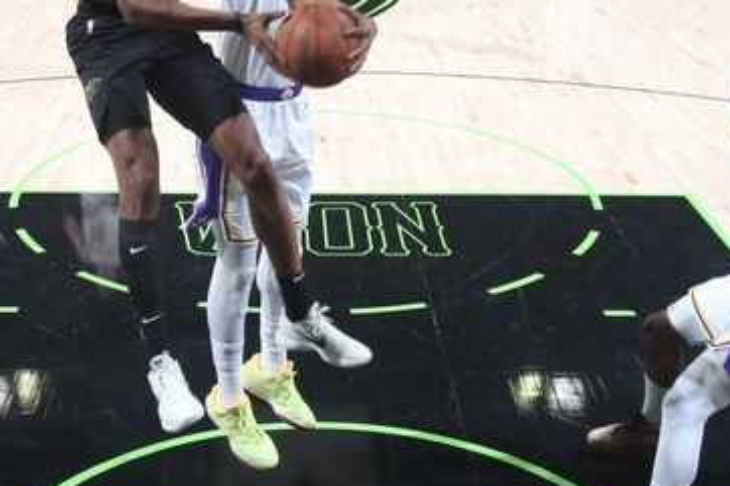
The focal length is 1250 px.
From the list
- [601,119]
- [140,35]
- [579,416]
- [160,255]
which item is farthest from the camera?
[601,119]

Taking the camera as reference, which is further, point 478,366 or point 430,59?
point 430,59

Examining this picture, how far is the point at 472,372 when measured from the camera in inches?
200

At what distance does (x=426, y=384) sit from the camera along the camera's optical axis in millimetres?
4980

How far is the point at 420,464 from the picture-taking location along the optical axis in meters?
4.48

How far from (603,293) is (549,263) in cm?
37

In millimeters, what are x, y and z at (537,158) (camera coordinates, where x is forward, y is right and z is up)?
(7528, 1019, 507)

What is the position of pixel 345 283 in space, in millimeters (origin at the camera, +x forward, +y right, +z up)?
(5777, -91, -182)

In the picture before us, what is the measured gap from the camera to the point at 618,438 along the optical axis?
4.54 meters

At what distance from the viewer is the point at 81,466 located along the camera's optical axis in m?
4.36

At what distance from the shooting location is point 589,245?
6276 mm

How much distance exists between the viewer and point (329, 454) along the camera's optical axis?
452 cm

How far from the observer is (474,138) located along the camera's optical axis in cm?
786

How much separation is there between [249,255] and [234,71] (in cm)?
68

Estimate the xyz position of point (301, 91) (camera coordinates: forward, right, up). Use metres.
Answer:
(4.43, -0.23, 0.54)

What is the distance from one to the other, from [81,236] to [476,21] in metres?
5.64

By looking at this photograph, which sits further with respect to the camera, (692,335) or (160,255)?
(160,255)

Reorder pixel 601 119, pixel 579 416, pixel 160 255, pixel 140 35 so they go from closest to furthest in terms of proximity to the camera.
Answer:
pixel 140 35 < pixel 579 416 < pixel 160 255 < pixel 601 119

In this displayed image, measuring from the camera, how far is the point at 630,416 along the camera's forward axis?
4.70 meters

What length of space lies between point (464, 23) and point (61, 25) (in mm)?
3470

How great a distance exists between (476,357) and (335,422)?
0.76 metres

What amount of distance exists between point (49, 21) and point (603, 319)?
21.9 feet

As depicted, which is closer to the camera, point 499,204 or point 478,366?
point 478,366
